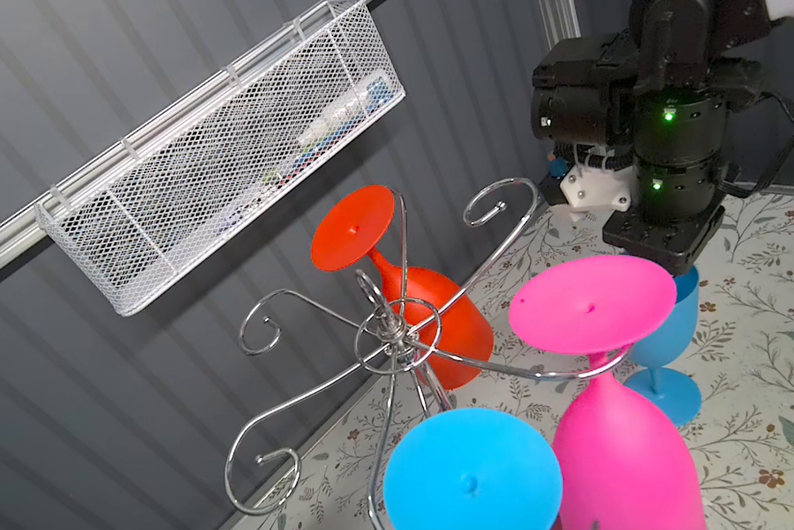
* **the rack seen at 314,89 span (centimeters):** 38.1
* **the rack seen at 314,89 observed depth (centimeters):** 51.7
